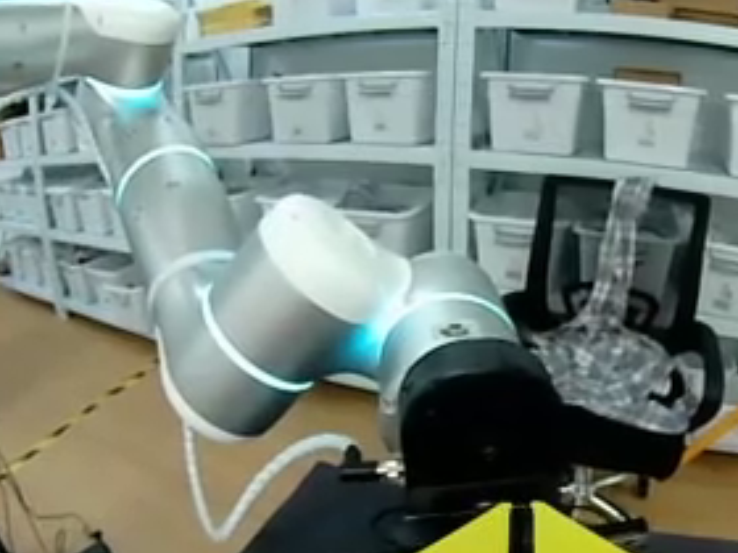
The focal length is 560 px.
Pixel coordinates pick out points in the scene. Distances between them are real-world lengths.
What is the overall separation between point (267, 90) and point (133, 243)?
164.0 centimetres

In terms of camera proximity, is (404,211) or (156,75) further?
(404,211)

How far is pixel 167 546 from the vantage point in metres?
1.437

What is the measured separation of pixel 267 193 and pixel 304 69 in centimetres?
60.8

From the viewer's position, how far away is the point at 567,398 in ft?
3.832

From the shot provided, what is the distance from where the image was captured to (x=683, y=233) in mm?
1168

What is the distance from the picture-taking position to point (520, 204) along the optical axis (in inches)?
67.12

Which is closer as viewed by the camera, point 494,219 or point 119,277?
point 494,219

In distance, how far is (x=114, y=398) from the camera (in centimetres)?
221.7

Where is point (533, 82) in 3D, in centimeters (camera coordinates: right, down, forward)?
(42.5, -53.7, 141.1)

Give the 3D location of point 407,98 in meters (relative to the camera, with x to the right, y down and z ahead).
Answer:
(0.096, -0.534, 1.622)

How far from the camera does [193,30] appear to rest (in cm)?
206.7

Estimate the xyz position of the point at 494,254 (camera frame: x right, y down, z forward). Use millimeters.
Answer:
(367, -68, 1612)

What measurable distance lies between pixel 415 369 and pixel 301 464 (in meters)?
1.655

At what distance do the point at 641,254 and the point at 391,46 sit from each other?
4.295ft

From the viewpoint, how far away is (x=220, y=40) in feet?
6.282

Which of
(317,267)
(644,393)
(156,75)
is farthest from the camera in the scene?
(644,393)

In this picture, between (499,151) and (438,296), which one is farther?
(499,151)

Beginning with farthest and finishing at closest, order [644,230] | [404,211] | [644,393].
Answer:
[404,211], [644,230], [644,393]

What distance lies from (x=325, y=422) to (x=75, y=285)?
76.14 inches

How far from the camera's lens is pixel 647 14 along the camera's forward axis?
4.097 ft

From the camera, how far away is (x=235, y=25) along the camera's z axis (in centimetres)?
191.7

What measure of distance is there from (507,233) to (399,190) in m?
0.552
